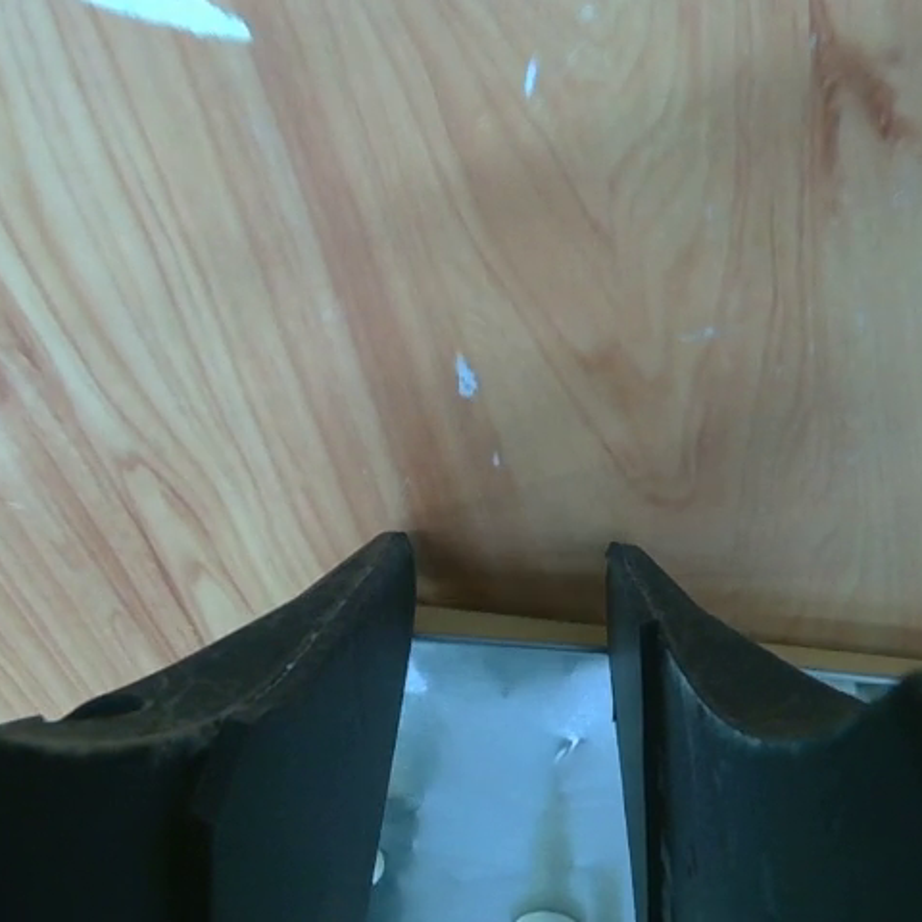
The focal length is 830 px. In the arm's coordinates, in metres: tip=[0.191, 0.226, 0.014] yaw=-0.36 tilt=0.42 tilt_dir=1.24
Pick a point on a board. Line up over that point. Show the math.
Board: at (832, 296)
Spot straight below the gripper: (506, 551)
Gap right in the image ~ 0.051 m
Gap up in the image ~ 0.048 m
Image right, in the arm's axes = (cos(yaw), sin(yaw)) = (cos(-0.36), sin(-0.36)) = (0.936, -0.352)
Image up, in the arm's axes = (-sin(yaw), cos(yaw)) = (0.352, 0.936)
Move = gap right * image right + gap up * image up = 0.051 * (0.936, -0.352) + 0.048 * (0.352, 0.936) = (0.065, 0.027) m
New position = tip + move = (0.191, 0.226) + (0.065, 0.027) = (0.256, 0.253) m
Distance to move = sqrt(0.065**2 + 0.027**2) = 0.070 m
Lined up already (within 0.02 m)? 0.070 >= 0.02, so no
